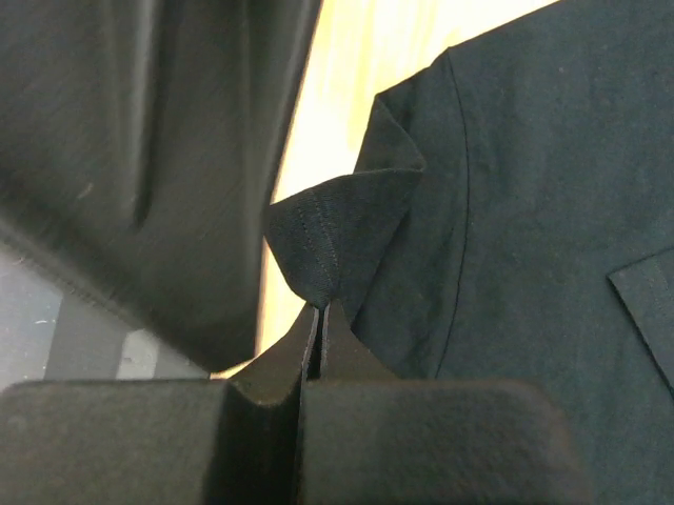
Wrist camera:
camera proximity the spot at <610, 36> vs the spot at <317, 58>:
spot at <610, 36>
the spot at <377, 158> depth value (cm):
24.0
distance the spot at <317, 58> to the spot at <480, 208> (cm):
14.3
